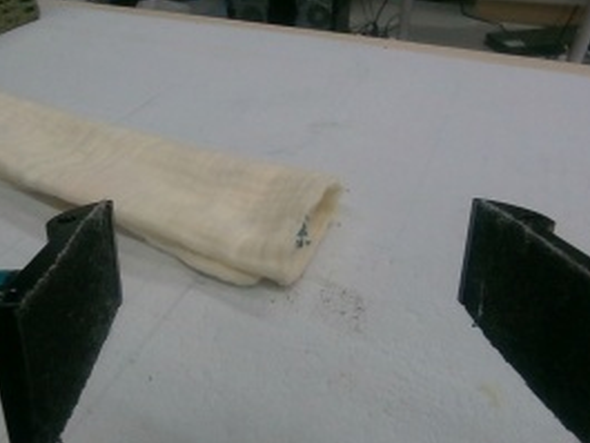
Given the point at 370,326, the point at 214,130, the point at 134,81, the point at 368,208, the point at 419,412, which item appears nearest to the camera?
the point at 419,412

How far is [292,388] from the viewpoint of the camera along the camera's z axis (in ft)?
0.593

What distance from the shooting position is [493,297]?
9.7cm

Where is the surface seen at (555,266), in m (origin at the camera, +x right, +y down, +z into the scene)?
(0.040, 0.007, 0.080)

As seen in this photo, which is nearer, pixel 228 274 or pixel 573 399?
pixel 573 399

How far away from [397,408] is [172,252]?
4.64 inches

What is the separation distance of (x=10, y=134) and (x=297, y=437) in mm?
250

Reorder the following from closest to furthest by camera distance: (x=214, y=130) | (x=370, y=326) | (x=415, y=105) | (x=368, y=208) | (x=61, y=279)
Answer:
(x=61, y=279)
(x=370, y=326)
(x=368, y=208)
(x=214, y=130)
(x=415, y=105)

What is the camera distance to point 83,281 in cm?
8.2

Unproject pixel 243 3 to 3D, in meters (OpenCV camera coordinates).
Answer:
(-0.182, -0.772, 1.680)

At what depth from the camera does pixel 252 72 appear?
39.8cm

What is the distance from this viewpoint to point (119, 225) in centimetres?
24.6

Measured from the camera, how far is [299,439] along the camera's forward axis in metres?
0.167

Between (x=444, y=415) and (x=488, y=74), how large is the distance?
11.79 inches

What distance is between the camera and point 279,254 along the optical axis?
20.8 centimetres

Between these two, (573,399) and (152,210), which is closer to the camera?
(573,399)

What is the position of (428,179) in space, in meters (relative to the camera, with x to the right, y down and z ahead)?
(0.075, -0.024, 0.285)

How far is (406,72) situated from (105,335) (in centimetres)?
35.9

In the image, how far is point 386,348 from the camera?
0.644ft

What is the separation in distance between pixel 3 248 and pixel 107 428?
0.400ft

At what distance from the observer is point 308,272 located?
0.742 ft

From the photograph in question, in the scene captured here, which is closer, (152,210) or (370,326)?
(370,326)

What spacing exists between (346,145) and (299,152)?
0.031m
